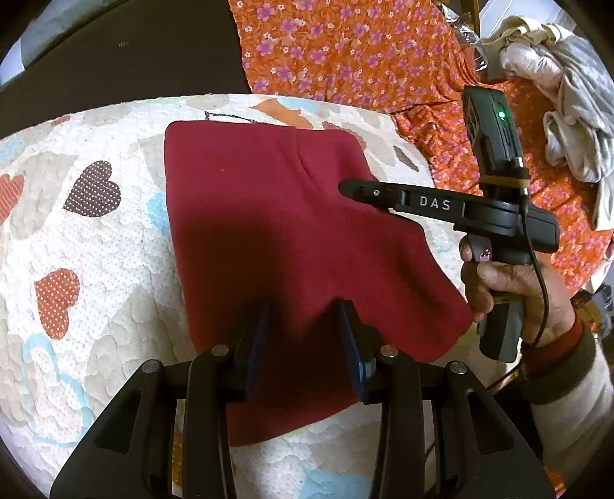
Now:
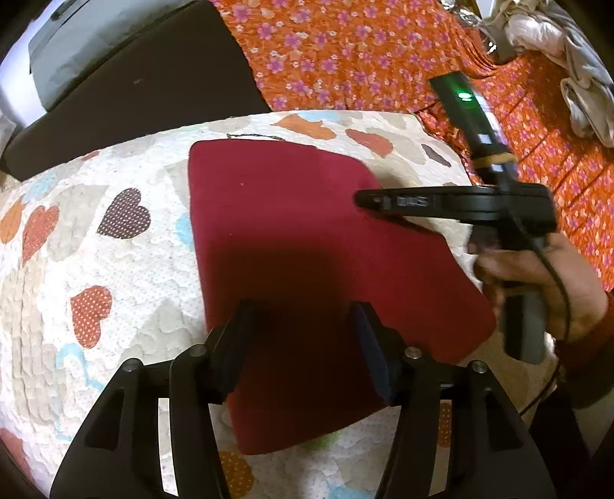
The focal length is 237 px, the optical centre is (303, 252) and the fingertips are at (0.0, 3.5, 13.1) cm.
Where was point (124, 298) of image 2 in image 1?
[93, 283]
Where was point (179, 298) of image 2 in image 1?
[152, 285]
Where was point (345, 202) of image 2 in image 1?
[328, 192]
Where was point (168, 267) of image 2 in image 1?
[139, 251]
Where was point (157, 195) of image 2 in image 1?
[129, 171]
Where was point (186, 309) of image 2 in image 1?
[159, 297]
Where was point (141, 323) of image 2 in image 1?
[112, 312]
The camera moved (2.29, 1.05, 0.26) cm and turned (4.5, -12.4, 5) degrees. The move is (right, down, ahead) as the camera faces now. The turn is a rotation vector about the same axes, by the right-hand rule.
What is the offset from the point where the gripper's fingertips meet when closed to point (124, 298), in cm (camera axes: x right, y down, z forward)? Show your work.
Match in image 1: (93, 283)
Lens distortion: too large to triangulate
Depth by eye ~ 16.6 cm
Right of the camera ~ -16.1 cm
Down from the camera ~ 4.2 cm
Offset = (right, down, depth) - fingertips = (-16.1, 4.2, 16.6) - (0.0, 3.5, 13.1) = (-16.1, 0.7, 3.5) cm
Would the fingertips close on that exact spot? no
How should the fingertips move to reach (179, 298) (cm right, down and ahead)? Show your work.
Match in image 1: (152, 285)
Lens distortion: too large to triangulate
Depth by eye ~ 17.6 cm
Right of the camera ~ -10.3 cm
Down from the camera ~ 3.9 cm
Offset = (right, down, depth) - fingertips = (-10.3, 3.9, 17.6) - (0.0, 3.5, 13.1) = (-10.3, 0.4, 4.5) cm
Would the fingertips close on that exact spot? no
